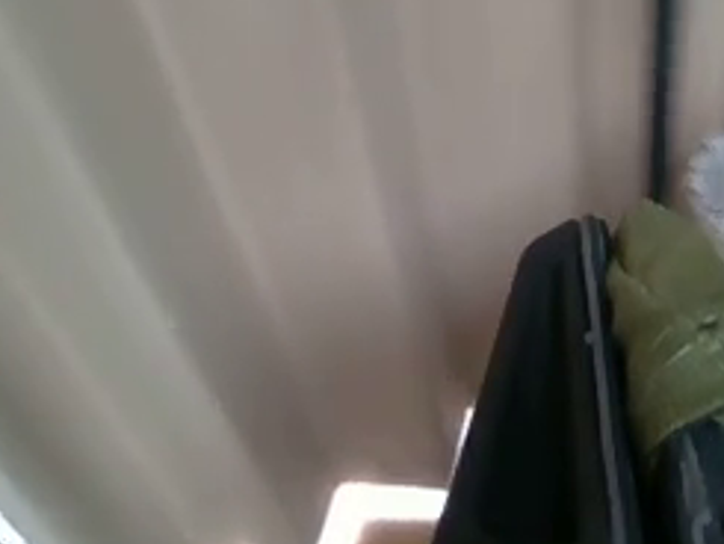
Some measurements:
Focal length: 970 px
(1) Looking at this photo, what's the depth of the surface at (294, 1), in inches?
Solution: About 28 inches from the camera.
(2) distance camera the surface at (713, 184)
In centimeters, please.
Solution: Around 88 centimeters.
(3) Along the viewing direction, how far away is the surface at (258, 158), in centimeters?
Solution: I'd estimate 78 centimeters.
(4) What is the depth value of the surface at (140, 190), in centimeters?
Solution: It's about 74 centimeters away.
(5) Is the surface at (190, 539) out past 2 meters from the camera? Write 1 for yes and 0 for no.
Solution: 0
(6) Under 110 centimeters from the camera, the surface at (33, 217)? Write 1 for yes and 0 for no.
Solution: 1
